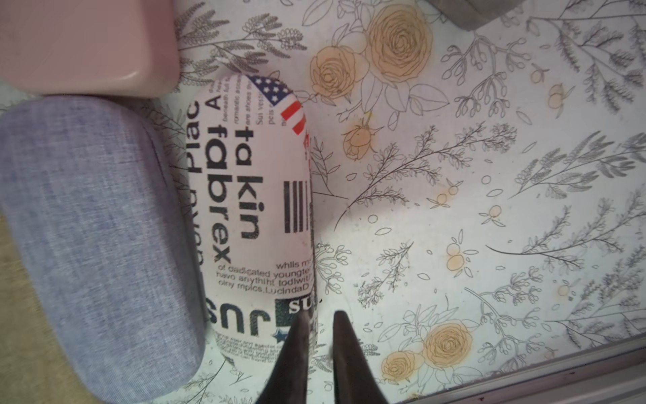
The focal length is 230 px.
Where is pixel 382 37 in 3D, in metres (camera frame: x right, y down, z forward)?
(0.033, -0.080, 0.120)

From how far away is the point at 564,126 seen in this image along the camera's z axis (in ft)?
0.45

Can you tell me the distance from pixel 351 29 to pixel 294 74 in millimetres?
37

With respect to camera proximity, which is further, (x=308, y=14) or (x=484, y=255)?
(x=484, y=255)

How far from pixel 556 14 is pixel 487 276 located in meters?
0.15

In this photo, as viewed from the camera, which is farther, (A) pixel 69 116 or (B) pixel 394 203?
(B) pixel 394 203

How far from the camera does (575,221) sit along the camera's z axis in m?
0.15

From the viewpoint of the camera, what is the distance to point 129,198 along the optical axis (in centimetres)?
10.2

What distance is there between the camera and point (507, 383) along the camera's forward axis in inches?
6.81

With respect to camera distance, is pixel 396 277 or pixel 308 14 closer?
pixel 308 14

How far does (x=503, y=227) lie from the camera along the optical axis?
0.483ft

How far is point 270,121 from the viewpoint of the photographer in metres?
0.10

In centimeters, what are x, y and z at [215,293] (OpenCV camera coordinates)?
(-5.5, 4.6, 12.0)

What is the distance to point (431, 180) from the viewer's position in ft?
0.45

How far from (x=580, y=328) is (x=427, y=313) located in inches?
4.96

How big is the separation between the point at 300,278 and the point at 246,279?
27mm

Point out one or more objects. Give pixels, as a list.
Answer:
- newsprint glasses case (255, 196)

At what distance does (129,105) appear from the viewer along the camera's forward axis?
0.12 m
